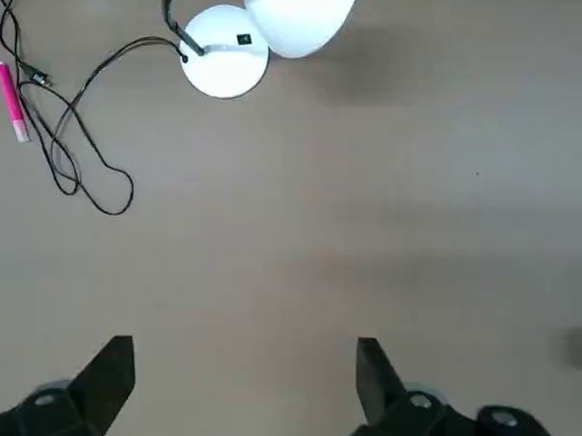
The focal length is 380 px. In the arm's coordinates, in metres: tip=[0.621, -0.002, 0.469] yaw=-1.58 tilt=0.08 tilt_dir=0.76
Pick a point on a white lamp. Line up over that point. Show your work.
White lamp: pixel (293, 14)
Where the gripper would land: (283, 230)
Gap right in the image ≈ 0.017 m
Gap up in the image ≈ 0.210 m
Image right, in the arm's axes = (cos(yaw), sin(yaw)) = (cos(-1.58), sin(-1.58)) = (-0.009, -1.000)
Image up, in the arm's axes = (-sin(yaw), cos(yaw)) = (1.000, -0.009)
Move = gap right * image right + gap up * image up = 0.017 * (-0.009, -1.000) + 0.210 * (1.000, -0.009) = (0.210, -0.019) m
Target = tip + move = (0.621, -0.002) + (0.210, -0.019) = (0.831, -0.021) m
Distance to move = sqrt(0.210^2 + (-0.019)^2) = 0.211 m
Lined up to begin with (within 0.02 m)? 0.211 >= 0.02, so no
